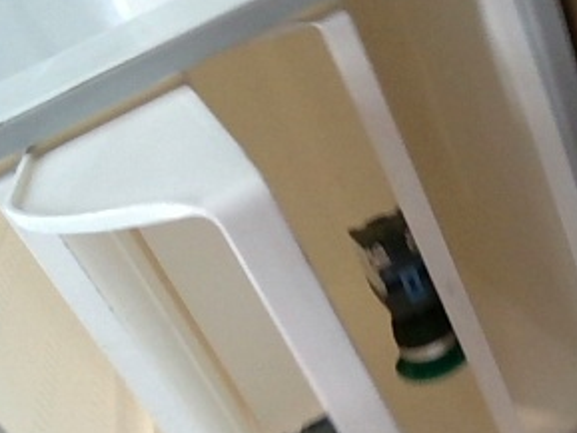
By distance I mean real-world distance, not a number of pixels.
How far is the point at 552,388 to the point at 230,216? -> 12.7 inches
How far is the point at 158,346 to the point at 328,386? -> 6.5 inches
How far is the point at 524,4 to the point at 480,92? -> 2.8 inches
distance from camera to the point at 158,346? -> 13.4 inches
The point at 480,92: more than 6 inches from the lens or not? Return a boolean. -> true
What depth would a depth sensor at the camera report for the point at 524,4? -> 12.2 inches
Can you tell if the point at 552,388 is closer to the camera than the point at 328,386? Return a boolean. -> false
is the point at 230,216 nearer to camera compared to the point at 480,38
Return a boolean. -> true
